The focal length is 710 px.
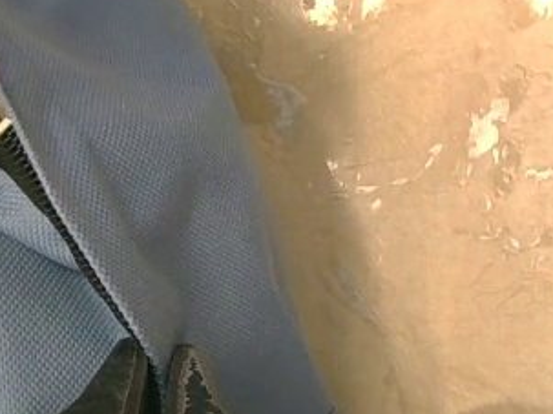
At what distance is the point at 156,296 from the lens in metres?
0.15

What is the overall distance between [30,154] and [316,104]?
13.9 centimetres

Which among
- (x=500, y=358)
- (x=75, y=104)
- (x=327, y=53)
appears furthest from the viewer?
(x=327, y=53)

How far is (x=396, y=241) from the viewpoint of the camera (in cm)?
25.0

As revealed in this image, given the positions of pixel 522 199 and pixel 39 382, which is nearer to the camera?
pixel 39 382

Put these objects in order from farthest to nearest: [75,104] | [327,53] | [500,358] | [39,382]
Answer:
[327,53]
[500,358]
[75,104]
[39,382]

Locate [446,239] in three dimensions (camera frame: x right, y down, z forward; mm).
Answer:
(57, 11, 246)

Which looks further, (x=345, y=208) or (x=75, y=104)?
(x=345, y=208)

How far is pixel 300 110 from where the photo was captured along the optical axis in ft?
0.86

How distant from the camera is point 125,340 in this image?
0.14 meters

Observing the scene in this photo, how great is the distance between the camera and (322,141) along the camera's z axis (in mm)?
258

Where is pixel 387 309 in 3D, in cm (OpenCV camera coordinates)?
(3.8, 3.5, 24.9)

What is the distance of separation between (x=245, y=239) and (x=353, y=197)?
0.08 metres

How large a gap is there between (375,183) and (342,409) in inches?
3.16

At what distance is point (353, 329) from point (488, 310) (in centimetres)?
4.5

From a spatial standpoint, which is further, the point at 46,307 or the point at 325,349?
the point at 325,349

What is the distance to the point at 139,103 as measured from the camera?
176 millimetres

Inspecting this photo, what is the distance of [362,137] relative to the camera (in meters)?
0.26

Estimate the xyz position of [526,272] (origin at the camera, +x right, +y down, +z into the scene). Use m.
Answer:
(0.081, 0.022, 0.240)

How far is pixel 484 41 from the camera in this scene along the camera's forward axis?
0.25 m

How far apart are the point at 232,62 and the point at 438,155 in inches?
3.24

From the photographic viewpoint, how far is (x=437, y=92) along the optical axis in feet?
0.82

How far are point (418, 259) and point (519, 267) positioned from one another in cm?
3.2
